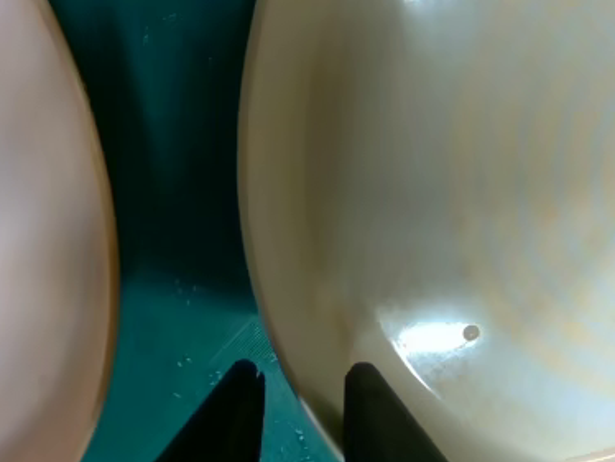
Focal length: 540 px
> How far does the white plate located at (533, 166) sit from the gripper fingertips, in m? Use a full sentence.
The white plate located at (533, 166) sits 0.059 metres from the gripper's fingertips.
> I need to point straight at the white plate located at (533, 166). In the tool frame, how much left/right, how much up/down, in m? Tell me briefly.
You'd move 0.043 metres to the right and 0.034 metres up.
